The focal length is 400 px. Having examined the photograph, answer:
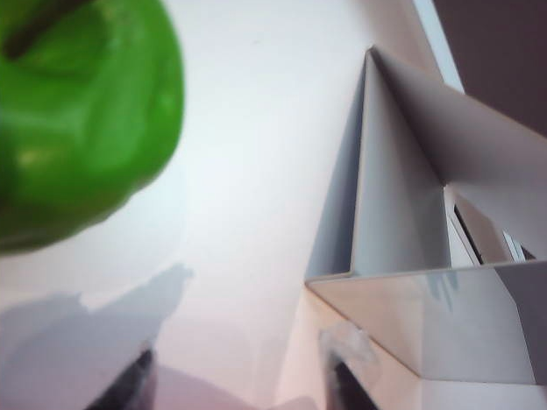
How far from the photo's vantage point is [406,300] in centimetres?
22.4

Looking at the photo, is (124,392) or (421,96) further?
(421,96)

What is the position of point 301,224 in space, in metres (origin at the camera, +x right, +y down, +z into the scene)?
(0.017, 0.012, 0.240)

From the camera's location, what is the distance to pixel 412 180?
13.81 inches

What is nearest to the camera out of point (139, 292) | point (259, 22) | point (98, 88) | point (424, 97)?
point (98, 88)

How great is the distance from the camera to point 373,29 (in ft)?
1.157

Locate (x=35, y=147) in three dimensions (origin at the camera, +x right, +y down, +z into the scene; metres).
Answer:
(-0.041, -0.010, 0.069)

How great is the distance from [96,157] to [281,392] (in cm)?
17.6

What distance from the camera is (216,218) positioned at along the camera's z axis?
188mm

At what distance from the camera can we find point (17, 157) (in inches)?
2.64

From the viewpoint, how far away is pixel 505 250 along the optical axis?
65.9cm

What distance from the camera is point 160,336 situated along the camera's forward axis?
15.9 centimetres

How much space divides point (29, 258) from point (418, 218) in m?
0.298

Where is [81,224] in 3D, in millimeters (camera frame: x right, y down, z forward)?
(-40, 4, 84)

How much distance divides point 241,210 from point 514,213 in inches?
9.70

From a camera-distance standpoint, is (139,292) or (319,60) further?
(319,60)

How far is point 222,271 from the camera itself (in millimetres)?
187

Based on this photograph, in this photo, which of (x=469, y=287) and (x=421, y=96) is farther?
(x=421, y=96)

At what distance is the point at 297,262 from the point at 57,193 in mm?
172

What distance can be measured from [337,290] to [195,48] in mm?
150

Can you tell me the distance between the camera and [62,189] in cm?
7.3

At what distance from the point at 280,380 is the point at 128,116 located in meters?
0.173

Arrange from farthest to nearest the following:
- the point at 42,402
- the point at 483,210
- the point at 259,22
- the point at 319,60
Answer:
the point at 483,210 → the point at 319,60 → the point at 259,22 → the point at 42,402
